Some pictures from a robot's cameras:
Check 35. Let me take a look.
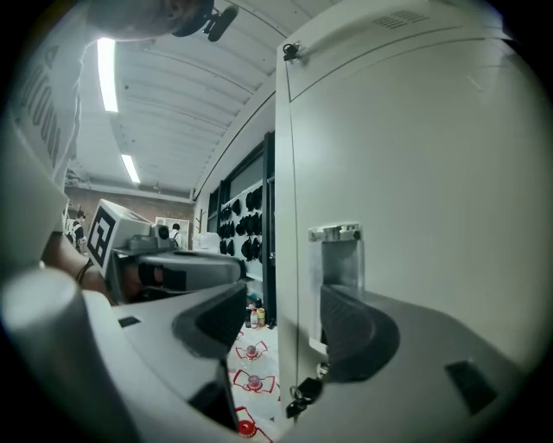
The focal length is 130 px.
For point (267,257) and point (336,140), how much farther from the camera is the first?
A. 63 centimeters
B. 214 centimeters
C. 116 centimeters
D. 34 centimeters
C
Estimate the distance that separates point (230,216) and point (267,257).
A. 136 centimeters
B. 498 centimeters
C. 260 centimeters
A
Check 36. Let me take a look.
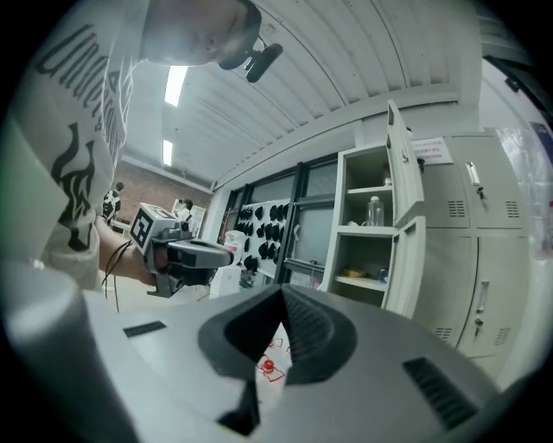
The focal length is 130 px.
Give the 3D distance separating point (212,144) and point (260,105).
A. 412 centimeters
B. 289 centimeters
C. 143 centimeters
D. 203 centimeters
C
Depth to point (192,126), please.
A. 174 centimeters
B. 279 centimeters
A
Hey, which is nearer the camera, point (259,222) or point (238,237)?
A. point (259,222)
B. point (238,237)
B
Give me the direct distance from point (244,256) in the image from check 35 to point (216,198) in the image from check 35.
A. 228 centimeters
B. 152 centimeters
A
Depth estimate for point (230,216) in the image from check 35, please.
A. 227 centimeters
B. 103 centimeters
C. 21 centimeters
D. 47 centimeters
A
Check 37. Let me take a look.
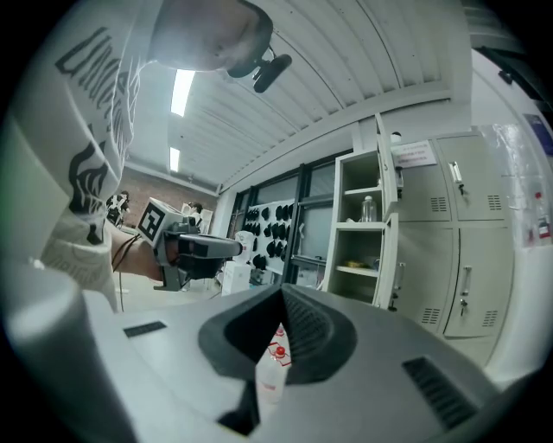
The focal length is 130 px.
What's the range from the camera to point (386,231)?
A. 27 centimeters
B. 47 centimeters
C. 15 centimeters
B
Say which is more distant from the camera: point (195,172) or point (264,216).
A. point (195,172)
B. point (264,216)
A
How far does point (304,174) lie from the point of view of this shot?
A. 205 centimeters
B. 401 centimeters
A
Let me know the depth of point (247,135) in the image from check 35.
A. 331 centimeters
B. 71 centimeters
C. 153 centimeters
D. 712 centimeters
C
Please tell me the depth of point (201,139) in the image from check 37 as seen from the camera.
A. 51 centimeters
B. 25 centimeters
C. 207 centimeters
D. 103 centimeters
C
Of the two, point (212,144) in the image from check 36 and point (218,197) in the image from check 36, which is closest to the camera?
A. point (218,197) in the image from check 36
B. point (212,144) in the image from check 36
B
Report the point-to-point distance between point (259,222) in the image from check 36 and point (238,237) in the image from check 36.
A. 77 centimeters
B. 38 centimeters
A
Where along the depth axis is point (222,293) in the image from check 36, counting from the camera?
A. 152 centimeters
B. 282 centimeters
A
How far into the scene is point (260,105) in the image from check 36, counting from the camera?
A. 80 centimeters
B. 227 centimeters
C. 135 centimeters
C
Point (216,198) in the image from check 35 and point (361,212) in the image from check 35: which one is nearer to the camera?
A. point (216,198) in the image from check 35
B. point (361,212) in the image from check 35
B
